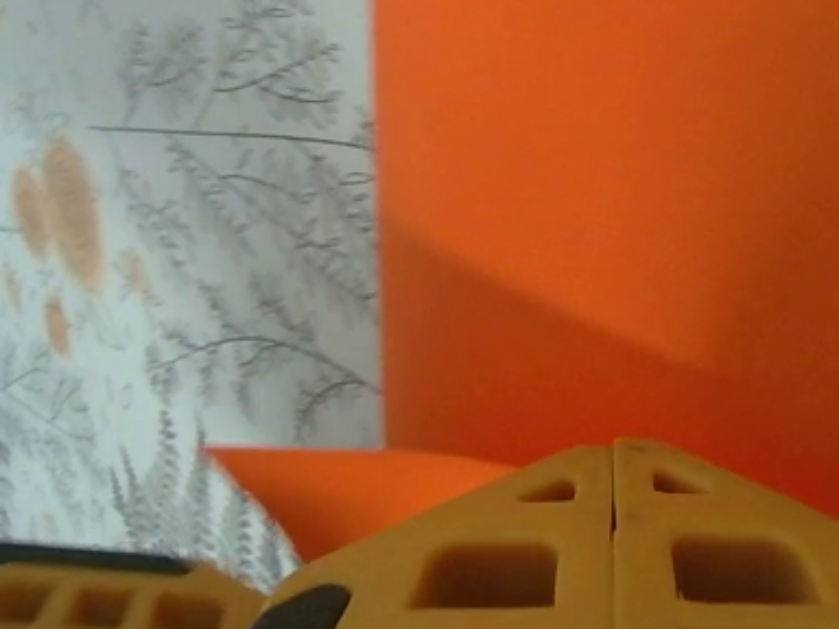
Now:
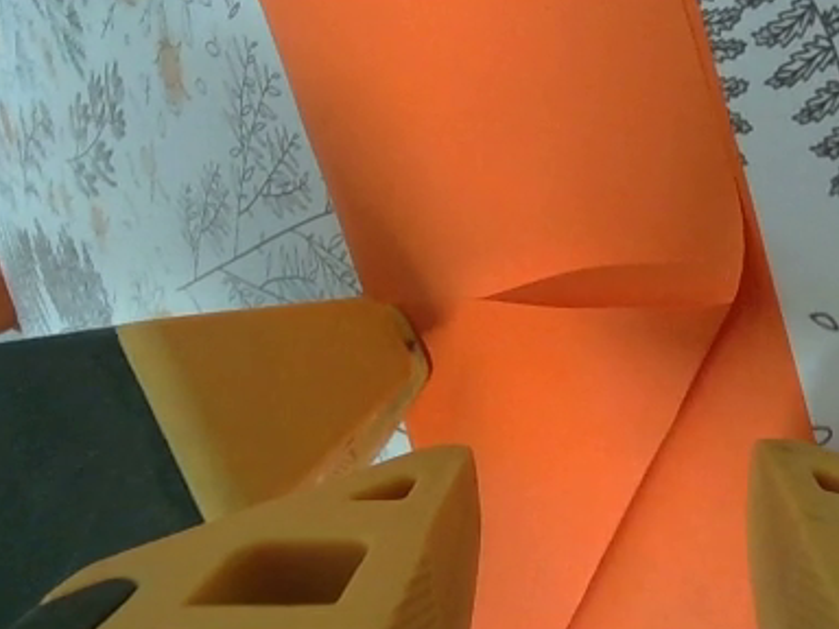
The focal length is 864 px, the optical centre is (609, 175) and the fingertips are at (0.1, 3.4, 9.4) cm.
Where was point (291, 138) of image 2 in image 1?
[326, 47]
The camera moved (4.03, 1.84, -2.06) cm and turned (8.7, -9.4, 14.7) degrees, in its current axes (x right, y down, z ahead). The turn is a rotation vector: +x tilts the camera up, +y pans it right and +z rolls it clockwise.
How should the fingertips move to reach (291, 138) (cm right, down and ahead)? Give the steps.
In image 1: (326, 47)
Lens distortion: small
Corrected for the turn = (326, 47) rotated by (-8.7, 9.4, -14.7) degrees = (471, 235)
Disparity in x = 471 - 291 = 180 px
Pixels from centre = 471 - 609 = -138 px
Depth = (focal length * move right - pixels from centre * move ahead) / disparity = (864 * 4.03 - (-138) * (-2.06)) / 180 = (3481.92 - 284.28) / 180 = 3197.64 / 180 = 17.8 cm
Right of the camera = (x - centre x) * depth / focal length = (291 - 609) * 17.8 / 864 = -6.6 cm
Down from the camera = (y - centre y) * depth / focal length = (138 - 175) * 17.8 / 864 = -0.8 cm
From the fingertips = (right, down, depth) - fingertips = (-6.6, -0.8, 17.8) - (0.1, 3.4, 9.4) = (-6.7, -4.2, 8.4) cm
Would the fingertips close on that exact spot? no
